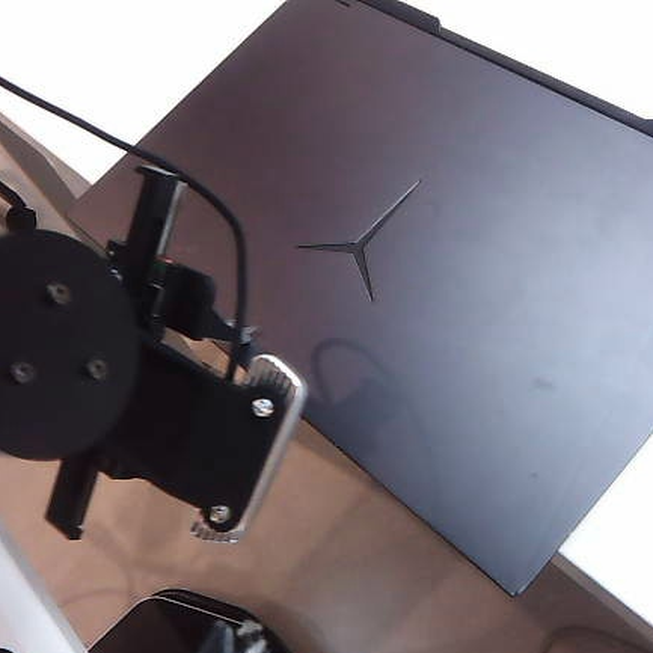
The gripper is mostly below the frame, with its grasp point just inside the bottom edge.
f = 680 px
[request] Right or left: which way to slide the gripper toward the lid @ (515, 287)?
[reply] Right.
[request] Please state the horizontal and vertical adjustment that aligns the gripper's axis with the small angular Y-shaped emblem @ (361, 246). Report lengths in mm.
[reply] Right by 40 mm, then down by 67 mm.
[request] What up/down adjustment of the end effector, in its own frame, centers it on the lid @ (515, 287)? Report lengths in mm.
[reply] Down by 74 mm.
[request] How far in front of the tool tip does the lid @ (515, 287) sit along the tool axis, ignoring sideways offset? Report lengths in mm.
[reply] 266 mm.
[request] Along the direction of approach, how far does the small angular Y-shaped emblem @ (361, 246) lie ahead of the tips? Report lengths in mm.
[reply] 305 mm.
